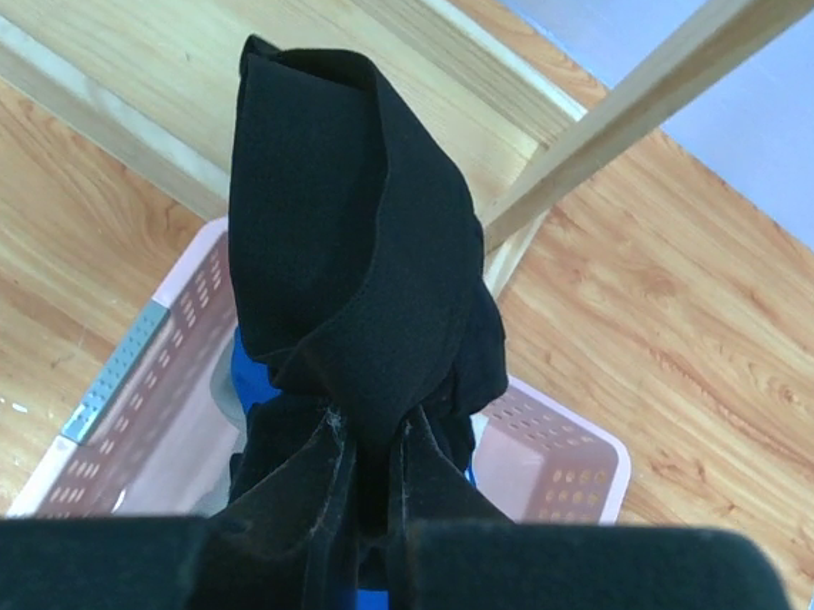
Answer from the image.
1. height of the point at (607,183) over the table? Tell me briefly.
It's 0 millimetres up.
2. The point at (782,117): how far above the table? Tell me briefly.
Its height is 84 millimetres.
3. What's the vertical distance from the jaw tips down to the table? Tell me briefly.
The drop is 273 millimetres.
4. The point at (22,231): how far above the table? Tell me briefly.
It's 0 millimetres up.
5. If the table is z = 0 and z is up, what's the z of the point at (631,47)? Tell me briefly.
It's 46 millimetres up.
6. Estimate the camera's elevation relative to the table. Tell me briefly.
It's 418 millimetres up.
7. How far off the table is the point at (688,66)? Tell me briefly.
Its height is 253 millimetres.
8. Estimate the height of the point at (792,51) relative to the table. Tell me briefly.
It's 127 millimetres up.
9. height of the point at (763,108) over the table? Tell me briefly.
It's 80 millimetres up.
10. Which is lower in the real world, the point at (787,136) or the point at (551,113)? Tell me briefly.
The point at (551,113) is lower.
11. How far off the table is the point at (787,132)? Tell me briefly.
It's 77 millimetres up.
